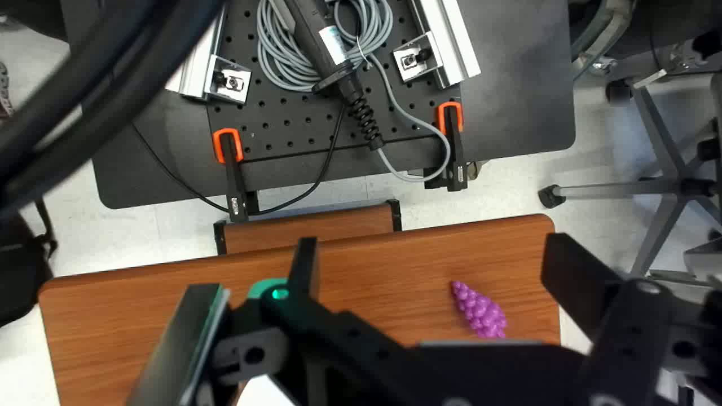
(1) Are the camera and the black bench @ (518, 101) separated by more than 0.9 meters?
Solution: No
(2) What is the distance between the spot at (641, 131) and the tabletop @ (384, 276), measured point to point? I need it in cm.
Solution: Just about 139.9 centimeters.
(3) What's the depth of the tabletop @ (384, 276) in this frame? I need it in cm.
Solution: 48.7 centimeters, roughly.
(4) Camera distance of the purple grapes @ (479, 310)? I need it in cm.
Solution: It's about 48.5 centimeters away.
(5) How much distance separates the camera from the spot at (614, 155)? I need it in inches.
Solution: Estimated at 57.3 inches.
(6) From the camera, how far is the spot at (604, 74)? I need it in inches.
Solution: 55.7 inches, roughly.
